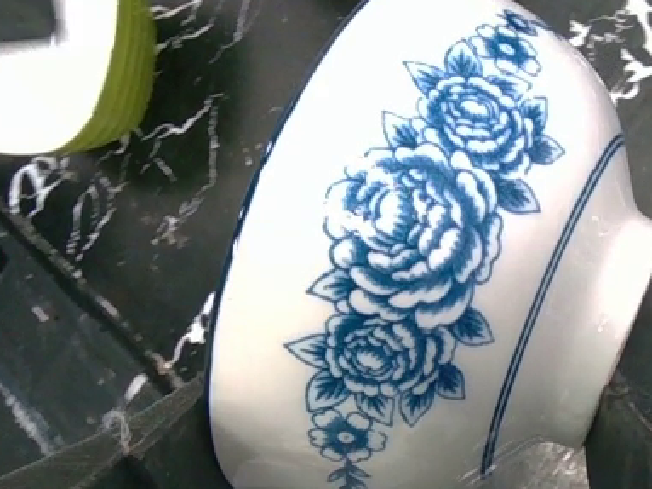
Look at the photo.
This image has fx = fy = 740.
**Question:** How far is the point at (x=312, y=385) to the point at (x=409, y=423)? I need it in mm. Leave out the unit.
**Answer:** 16

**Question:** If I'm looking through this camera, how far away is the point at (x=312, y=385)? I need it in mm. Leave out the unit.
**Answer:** 108

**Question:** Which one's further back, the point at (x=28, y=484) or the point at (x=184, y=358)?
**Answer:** point at (x=184, y=358)

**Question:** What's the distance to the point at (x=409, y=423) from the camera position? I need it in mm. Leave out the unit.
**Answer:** 109

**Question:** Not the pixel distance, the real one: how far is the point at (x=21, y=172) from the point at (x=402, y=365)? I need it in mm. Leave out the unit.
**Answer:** 365

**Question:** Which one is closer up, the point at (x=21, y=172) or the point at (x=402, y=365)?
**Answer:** point at (x=402, y=365)

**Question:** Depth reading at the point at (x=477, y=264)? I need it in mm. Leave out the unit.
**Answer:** 104

